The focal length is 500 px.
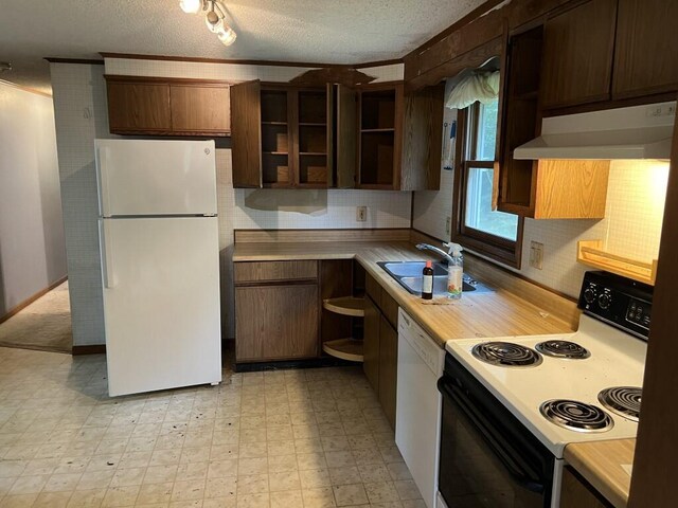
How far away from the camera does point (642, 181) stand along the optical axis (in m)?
1.69

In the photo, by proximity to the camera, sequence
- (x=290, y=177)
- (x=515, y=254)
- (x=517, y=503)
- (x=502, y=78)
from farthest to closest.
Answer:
(x=290, y=177) > (x=515, y=254) > (x=502, y=78) > (x=517, y=503)

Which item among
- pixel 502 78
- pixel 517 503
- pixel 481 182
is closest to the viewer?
pixel 517 503

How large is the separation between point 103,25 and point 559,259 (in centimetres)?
268

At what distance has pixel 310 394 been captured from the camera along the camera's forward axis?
3.32m

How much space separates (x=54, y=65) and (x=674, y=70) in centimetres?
384

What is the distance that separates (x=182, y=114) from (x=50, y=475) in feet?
7.83

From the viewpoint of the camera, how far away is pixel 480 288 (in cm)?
262

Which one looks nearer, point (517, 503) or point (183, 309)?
point (517, 503)

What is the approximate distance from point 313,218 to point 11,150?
3.33 meters

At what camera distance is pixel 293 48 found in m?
3.26

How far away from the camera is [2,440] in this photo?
274 cm

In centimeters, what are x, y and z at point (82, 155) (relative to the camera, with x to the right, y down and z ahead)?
(-192, -74, 374)

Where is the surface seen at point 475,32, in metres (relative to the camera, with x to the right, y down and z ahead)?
(0.64, -1.04, 2.35)

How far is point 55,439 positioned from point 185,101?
7.60 ft

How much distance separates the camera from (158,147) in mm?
3031

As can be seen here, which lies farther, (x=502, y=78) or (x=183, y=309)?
(x=183, y=309)

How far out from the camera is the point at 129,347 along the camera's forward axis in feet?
10.5

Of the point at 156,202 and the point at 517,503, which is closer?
the point at 517,503

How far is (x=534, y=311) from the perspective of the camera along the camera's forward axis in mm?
2207

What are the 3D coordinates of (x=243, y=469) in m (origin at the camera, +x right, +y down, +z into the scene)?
(-0.48, 1.08, 2.52)

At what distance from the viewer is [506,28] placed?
78.4 inches

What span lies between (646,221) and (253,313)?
2523mm
